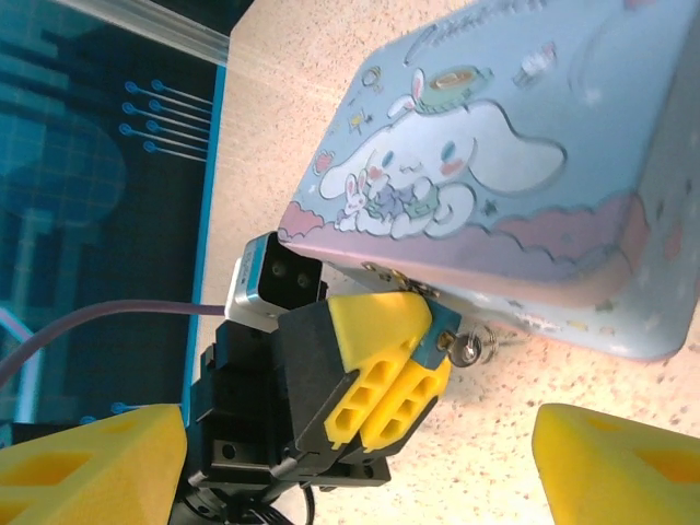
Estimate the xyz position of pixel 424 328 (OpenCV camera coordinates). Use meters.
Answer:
(0.028, 0.023, 0.162)

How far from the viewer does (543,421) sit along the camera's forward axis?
8.9 centimetres

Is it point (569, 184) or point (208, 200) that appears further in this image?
point (208, 200)

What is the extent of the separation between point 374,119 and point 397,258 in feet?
0.290

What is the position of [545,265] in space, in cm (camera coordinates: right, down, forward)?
(5.0, 0.0, 11.0)

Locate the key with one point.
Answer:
[469, 349]

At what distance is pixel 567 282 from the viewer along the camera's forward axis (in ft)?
0.345

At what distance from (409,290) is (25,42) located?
752 millimetres

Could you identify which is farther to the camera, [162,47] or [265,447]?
[162,47]

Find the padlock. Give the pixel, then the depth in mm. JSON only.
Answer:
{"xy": [445, 326], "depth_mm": 162}

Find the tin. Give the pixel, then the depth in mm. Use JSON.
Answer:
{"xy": [492, 164], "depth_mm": 136}

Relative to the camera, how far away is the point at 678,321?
133 mm

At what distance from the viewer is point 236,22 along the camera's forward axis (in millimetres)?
738

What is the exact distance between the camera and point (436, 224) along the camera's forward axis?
0.474 ft

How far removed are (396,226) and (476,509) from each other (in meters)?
0.178

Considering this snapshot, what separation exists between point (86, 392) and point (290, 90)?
0.539m

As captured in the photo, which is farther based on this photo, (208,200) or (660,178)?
(208,200)

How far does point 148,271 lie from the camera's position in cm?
70.9

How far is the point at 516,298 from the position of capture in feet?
0.405

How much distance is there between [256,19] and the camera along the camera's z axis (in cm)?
63.5
